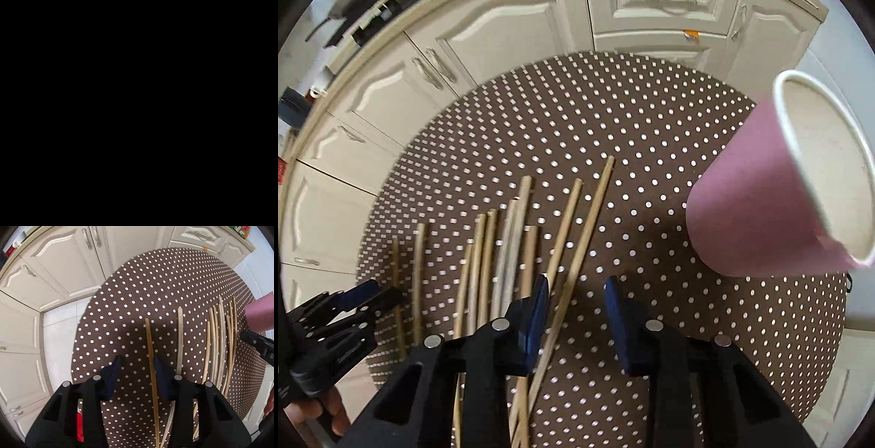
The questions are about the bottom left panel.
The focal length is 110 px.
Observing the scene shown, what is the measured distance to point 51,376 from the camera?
71.5 cm

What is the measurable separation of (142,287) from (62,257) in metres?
0.549

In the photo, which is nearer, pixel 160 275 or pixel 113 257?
pixel 160 275

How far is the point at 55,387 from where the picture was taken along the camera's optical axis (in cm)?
69.9

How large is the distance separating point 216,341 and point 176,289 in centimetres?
10.6

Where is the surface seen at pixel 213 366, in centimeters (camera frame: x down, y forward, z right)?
(5.5, 12.7, 12.0)

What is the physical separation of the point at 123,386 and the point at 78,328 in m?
0.100

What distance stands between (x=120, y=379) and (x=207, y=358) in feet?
0.424

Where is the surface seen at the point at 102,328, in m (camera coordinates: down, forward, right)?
(-0.003, 0.134, -0.046)

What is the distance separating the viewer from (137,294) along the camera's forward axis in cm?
14.3

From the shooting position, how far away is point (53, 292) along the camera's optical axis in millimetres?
580

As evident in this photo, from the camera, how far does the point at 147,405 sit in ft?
0.389

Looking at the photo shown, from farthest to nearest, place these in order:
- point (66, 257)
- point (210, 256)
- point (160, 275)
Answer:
point (66, 257) → point (210, 256) → point (160, 275)

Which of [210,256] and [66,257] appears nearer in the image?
[210,256]

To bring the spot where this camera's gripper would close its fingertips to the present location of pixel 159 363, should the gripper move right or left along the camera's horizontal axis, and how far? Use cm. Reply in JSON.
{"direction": "right", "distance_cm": 2.1}

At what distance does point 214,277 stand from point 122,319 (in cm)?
21.2

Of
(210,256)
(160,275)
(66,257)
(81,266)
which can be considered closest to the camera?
(160,275)

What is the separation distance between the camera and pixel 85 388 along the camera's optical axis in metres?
0.063

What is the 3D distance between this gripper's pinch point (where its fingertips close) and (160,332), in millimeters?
45

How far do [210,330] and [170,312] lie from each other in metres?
0.075

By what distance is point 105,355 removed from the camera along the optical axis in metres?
0.129

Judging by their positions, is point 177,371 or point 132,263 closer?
point 177,371

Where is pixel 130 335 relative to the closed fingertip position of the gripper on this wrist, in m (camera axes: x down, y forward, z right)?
(-0.029, 0.003, -0.008)

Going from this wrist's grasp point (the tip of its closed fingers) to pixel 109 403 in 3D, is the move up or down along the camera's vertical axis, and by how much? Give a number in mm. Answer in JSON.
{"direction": "down", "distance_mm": 65}

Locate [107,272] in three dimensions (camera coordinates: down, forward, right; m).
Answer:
(-0.392, 0.610, -0.202)

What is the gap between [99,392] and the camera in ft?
0.214

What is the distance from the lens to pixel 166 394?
0.066 metres
